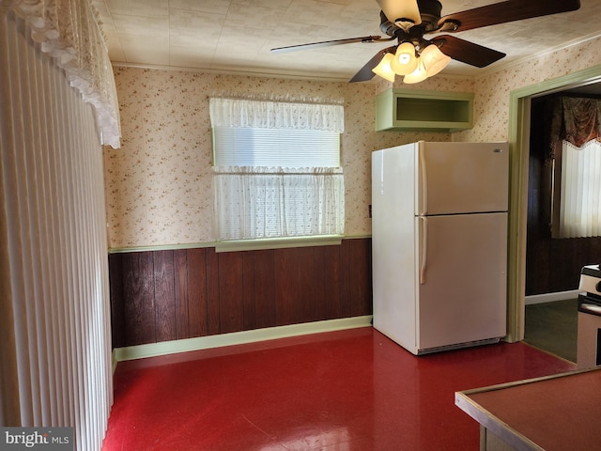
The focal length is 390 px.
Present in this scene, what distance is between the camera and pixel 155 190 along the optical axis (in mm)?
3166

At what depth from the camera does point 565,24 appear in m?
2.38

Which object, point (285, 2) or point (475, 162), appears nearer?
point (285, 2)

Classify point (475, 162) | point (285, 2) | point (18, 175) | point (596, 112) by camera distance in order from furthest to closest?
point (596, 112), point (475, 162), point (285, 2), point (18, 175)

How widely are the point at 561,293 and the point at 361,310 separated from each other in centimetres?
261

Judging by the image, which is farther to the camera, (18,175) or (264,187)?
(264,187)

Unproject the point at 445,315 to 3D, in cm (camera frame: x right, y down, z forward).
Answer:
(116, 72, 314)

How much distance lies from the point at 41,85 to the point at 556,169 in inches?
189

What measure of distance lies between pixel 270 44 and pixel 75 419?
94.4 inches

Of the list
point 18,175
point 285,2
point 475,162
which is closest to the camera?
point 18,175

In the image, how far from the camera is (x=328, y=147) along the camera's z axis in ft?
11.8

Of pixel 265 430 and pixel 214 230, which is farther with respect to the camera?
pixel 214 230

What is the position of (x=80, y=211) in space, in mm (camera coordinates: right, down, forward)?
(-988, -61, 1757)

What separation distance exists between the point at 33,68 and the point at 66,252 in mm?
673

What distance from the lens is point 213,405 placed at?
2.49m

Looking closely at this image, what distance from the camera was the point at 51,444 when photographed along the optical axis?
1225 mm

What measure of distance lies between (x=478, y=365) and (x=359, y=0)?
2.63m

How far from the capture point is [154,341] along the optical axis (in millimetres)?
3246

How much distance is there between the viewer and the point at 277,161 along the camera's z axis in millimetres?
3447

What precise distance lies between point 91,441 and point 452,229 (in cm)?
269

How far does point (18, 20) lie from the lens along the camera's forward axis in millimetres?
1108

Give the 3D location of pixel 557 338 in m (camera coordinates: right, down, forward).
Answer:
(2.30, 1.01, 3.51)

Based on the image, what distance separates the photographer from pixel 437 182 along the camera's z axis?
3.01 metres
